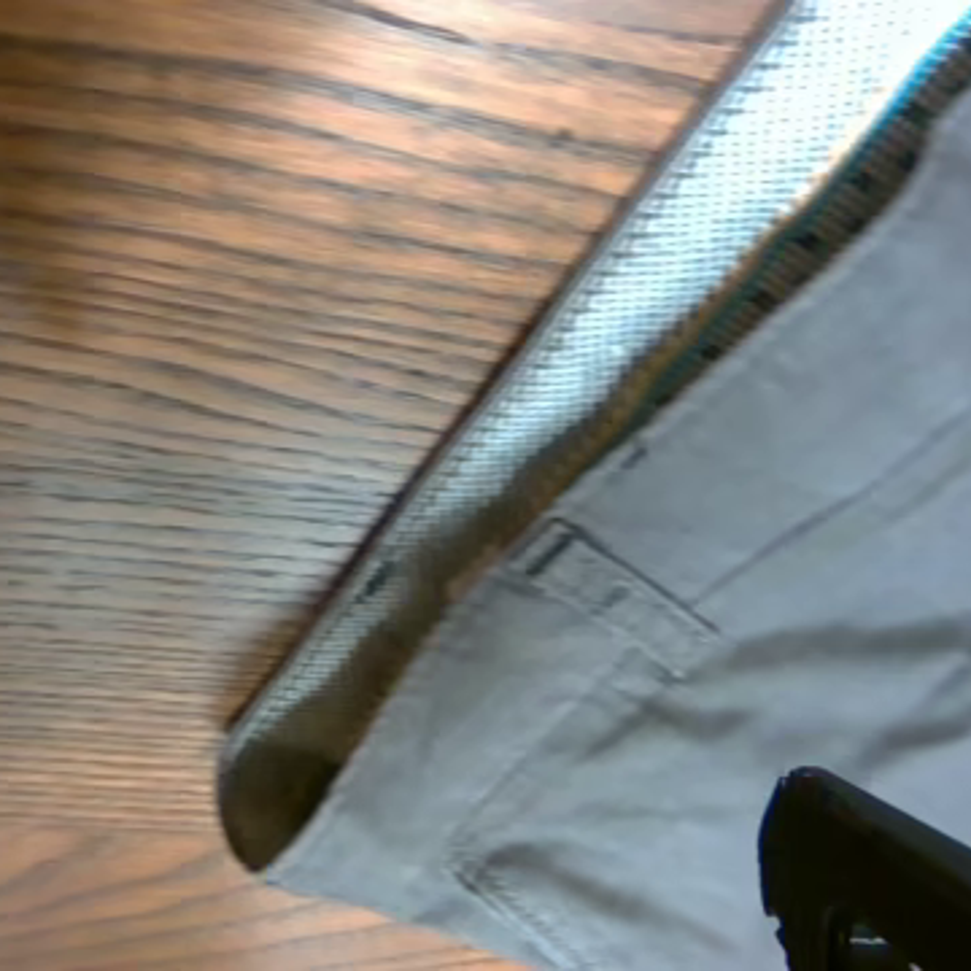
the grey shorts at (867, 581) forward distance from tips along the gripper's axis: 6 cm
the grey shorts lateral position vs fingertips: right: 9 cm
